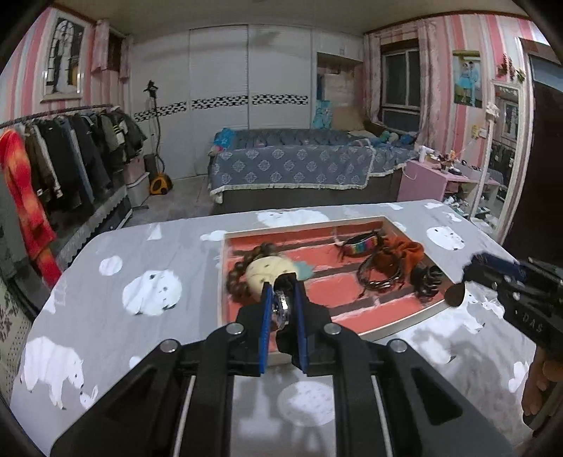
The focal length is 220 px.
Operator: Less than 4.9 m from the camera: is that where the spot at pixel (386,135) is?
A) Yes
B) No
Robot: A) Yes
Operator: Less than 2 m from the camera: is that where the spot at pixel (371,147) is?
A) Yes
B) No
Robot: A) Yes
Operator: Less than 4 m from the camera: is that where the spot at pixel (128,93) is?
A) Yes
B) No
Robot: A) Yes
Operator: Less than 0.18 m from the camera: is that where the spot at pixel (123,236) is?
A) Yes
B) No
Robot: B) No
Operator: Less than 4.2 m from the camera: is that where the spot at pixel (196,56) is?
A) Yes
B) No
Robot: A) Yes
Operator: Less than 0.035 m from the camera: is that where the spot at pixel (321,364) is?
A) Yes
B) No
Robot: B) No
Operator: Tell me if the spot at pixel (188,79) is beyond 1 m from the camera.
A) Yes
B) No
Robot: A) Yes
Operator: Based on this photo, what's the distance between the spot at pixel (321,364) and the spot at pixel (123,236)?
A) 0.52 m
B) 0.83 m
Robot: A) 0.52 m
